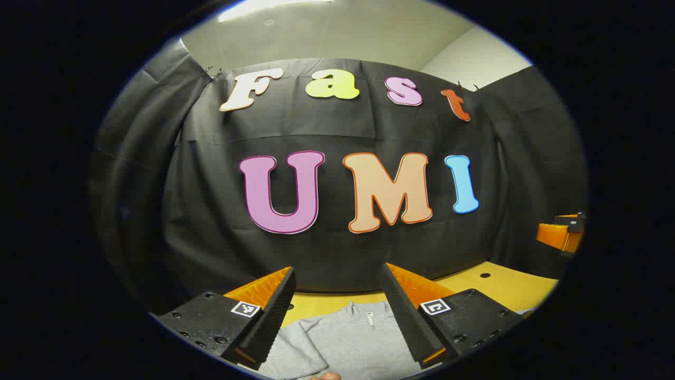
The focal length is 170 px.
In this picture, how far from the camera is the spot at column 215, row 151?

53.5 centimetres

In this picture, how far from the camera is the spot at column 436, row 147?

59.8 centimetres

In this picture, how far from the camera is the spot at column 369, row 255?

57.7 centimetres

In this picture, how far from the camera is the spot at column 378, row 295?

54.1 centimetres

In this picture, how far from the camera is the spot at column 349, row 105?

59.9 centimetres

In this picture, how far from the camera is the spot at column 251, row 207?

55.1 centimetres

